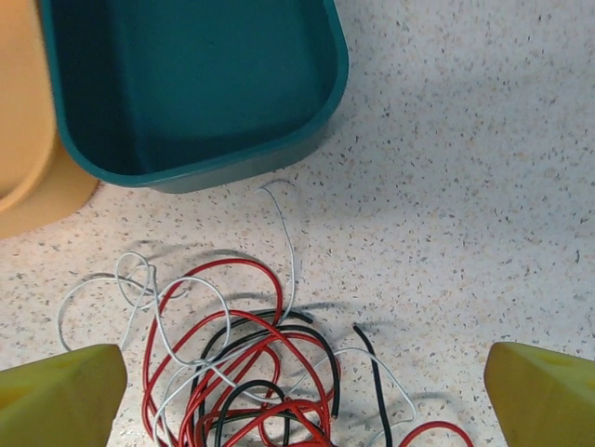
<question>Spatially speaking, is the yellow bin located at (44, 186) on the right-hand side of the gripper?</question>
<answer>no</answer>
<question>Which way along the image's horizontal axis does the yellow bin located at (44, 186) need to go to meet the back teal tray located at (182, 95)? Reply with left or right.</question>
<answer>right</answer>
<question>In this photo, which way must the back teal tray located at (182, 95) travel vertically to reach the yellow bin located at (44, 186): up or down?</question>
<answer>down</answer>
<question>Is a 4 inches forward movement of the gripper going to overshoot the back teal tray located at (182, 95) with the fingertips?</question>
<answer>no</answer>
